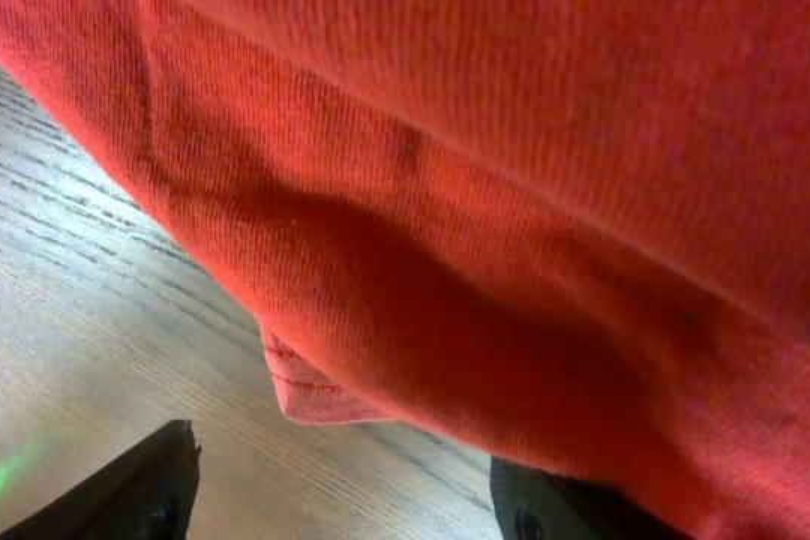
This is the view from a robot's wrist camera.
How far must the arm move sideways so the gripper is aligned with the red fabric at pixel 434,204?
Right: 0.014 m
In the wrist camera image, does the gripper need to move up or down to point straight at the red fabric at pixel 434,204?
Up
